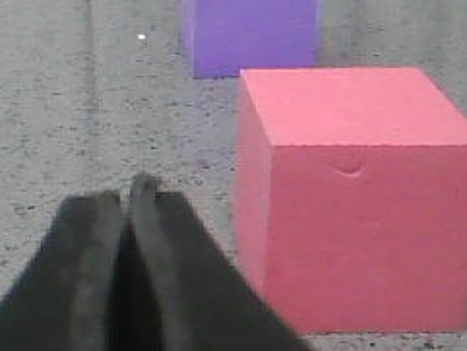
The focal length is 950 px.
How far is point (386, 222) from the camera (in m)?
0.265
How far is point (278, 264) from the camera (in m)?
0.271
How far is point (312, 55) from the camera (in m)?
0.470
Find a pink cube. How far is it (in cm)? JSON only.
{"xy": [359, 161], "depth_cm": 25.9}
